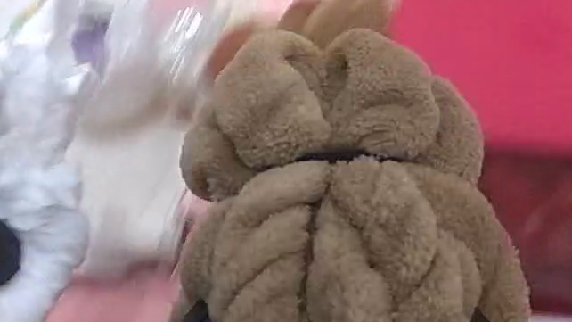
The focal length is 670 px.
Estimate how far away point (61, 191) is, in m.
0.176
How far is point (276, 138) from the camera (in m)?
0.138
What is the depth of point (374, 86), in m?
0.145
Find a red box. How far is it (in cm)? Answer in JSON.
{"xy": [569, 66], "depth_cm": 24.7}
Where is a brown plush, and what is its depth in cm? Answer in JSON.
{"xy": [341, 276], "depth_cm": 11.6}
